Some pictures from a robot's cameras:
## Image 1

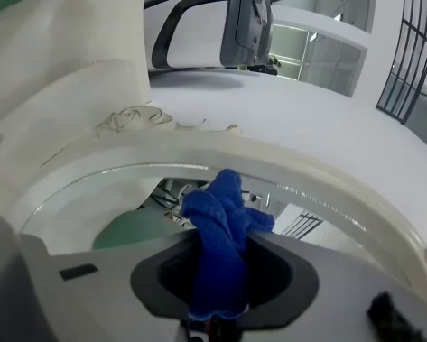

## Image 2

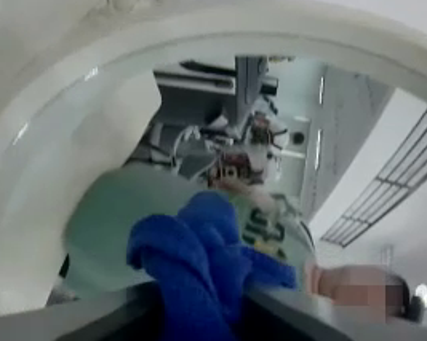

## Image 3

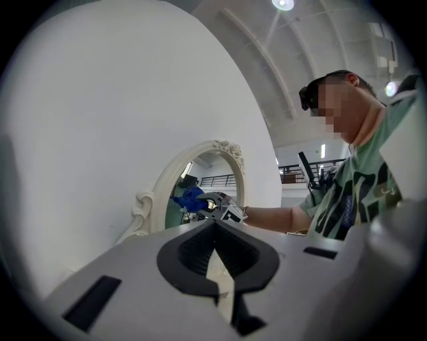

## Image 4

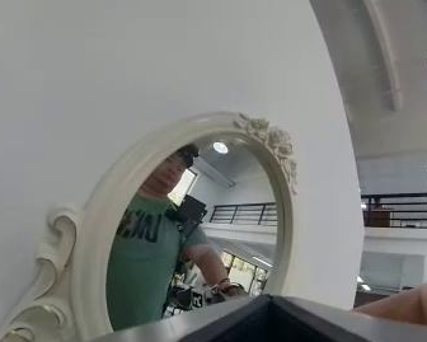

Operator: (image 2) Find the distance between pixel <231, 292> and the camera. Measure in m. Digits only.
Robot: 0.091
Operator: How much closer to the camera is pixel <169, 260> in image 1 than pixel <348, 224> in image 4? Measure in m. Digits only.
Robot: 1.021
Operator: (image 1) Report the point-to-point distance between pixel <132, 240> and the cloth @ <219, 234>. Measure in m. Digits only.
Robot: 0.557
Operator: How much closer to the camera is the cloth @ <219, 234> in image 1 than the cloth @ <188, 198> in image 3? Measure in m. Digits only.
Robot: 0.294
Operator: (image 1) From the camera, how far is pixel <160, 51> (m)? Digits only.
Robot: 0.480
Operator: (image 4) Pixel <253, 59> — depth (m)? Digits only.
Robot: 0.578
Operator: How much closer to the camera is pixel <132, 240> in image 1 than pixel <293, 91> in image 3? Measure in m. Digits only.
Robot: 2.625
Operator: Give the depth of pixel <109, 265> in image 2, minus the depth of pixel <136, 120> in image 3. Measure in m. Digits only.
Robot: 0.264
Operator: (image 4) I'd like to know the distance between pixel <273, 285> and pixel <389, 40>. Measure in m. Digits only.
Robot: 5.624
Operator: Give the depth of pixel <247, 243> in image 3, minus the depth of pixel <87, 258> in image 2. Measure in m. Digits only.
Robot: -0.491
